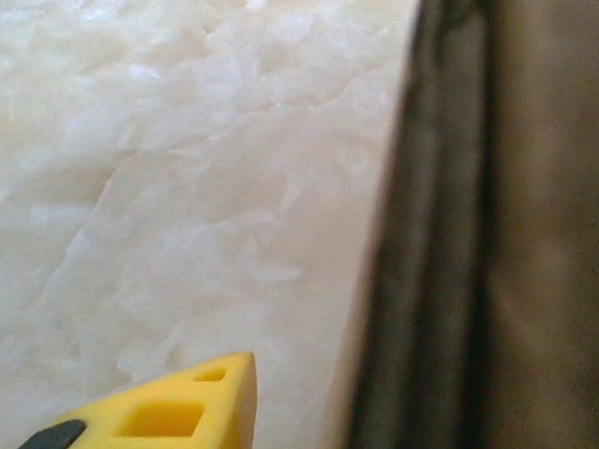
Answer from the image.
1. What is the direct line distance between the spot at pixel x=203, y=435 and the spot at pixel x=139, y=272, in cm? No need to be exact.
12 cm or so.
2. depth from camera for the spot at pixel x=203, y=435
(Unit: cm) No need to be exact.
6 cm or so.
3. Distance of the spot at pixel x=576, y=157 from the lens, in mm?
That's 196 mm.
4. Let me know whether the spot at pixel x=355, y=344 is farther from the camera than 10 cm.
Yes.
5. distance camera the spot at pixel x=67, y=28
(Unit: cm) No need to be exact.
Somewhere near 24 cm.
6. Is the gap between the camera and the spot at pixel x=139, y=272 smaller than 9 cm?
No.
